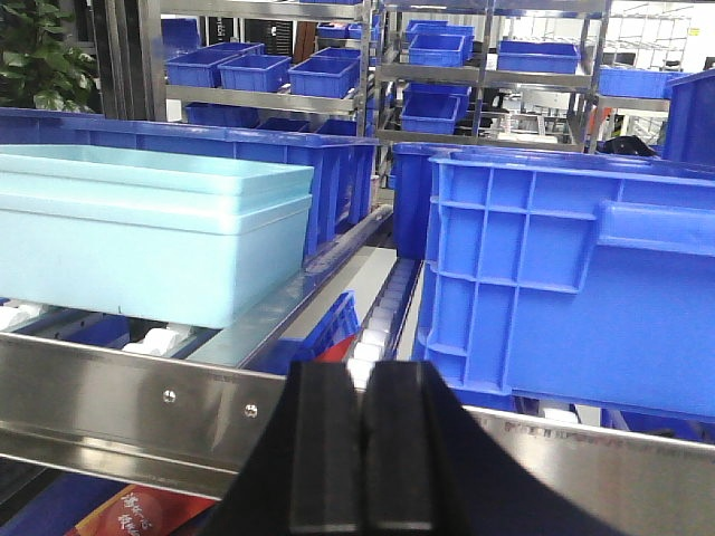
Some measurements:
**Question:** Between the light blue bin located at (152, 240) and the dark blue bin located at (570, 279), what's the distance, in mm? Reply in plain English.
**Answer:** I get 322 mm.

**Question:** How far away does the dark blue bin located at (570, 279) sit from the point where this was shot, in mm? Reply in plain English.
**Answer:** The depth is 367 mm.

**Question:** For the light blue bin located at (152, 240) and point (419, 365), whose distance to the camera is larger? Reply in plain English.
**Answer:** The light blue bin located at (152, 240) is more distant.

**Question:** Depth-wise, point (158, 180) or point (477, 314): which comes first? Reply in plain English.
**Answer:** The nearer one is point (477, 314).

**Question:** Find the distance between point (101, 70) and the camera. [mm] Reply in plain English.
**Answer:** About 1060 mm.

